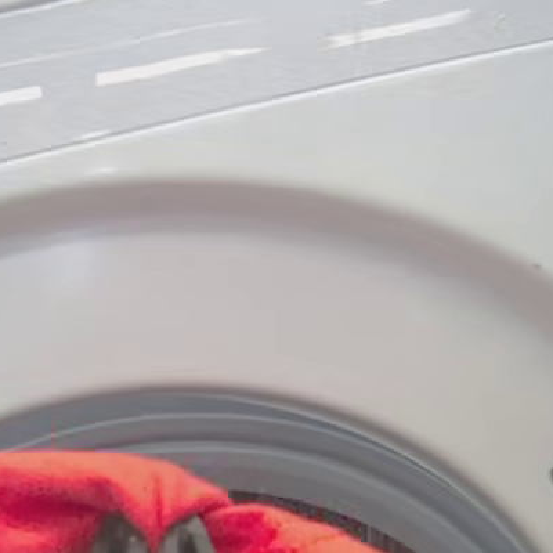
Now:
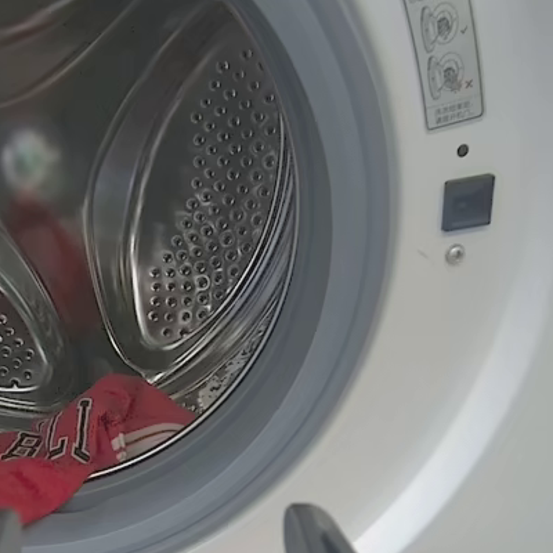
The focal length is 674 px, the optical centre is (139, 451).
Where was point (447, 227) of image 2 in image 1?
out of view
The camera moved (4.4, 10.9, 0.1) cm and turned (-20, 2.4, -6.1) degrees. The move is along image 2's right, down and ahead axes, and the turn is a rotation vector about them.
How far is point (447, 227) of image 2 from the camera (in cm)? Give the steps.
Match in image 1: out of view, so can't triangulate
Depth ≈ 23.4 cm
